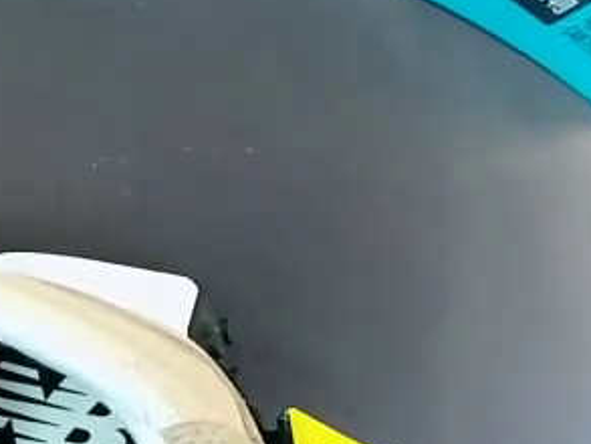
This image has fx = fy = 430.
From the viewpoint of this photo, point 69,105 is 15.7 cm away.
Point 410,376 appears at a camera distance of 20.2 cm.
A straight line from point 410,376 to point 307,150 would be 12.4 cm long.
Of point 559,122 and point 307,150, the lower depth value goes to point 307,150.
From the lens, point 575,53 is about 29.4 cm away.
From the viewpoint of this photo, point 17,140 is 14.5 cm away.
The z-distance from the camera to point 93,63 is 16.5 cm.
